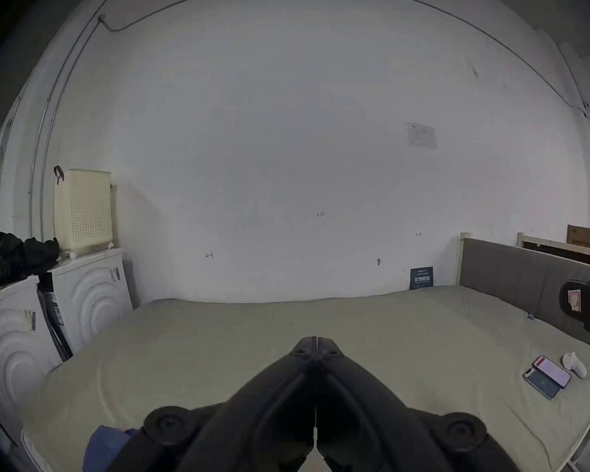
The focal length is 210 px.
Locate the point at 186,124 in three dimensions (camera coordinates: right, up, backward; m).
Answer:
(-0.676, 0.684, -1.090)

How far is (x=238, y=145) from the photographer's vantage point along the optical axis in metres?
1.108

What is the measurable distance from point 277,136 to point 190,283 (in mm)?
995

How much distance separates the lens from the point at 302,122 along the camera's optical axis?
109.6cm

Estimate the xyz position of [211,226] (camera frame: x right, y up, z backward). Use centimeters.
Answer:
(-47.4, 5.9, -114.9)

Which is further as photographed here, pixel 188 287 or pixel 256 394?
pixel 188 287

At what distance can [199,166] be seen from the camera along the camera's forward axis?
1.117 meters

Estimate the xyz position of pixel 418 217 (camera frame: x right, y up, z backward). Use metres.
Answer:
(0.747, 0.125, -1.146)

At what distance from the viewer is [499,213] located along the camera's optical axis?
113.9 cm

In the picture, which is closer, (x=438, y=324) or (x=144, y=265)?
(x=438, y=324)

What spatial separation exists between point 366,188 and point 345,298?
2.064ft

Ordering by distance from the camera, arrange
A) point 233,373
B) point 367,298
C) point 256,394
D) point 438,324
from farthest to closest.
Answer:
point 367,298 → point 438,324 → point 233,373 → point 256,394

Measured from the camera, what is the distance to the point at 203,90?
3.498 feet

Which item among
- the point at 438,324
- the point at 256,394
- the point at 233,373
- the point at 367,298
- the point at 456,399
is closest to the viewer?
the point at 256,394

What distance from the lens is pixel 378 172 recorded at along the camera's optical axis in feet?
3.685

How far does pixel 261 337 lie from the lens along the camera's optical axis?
29.69 inches

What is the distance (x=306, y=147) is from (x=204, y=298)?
3.461 ft

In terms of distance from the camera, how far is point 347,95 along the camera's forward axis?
1077 millimetres

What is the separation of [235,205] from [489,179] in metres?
1.811

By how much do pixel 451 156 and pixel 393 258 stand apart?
0.829 metres

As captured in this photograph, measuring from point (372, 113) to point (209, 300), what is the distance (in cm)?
149.1

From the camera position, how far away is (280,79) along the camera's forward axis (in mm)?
1066
